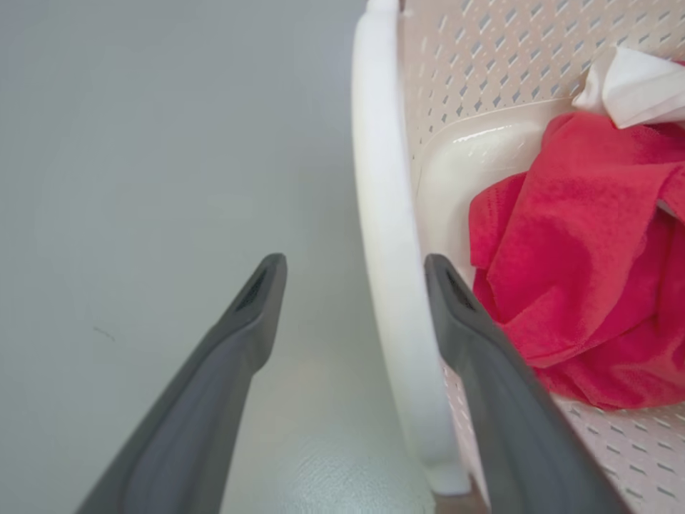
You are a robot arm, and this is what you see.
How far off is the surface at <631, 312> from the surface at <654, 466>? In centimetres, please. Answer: 6.3 centimetres.
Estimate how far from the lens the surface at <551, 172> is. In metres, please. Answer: 0.151 metres.
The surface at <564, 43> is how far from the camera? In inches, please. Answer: 6.2 inches.
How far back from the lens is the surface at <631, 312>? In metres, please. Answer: 0.144 metres.
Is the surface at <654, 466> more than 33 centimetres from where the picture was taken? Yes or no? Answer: No.
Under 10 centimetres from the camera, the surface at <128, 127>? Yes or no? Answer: No.
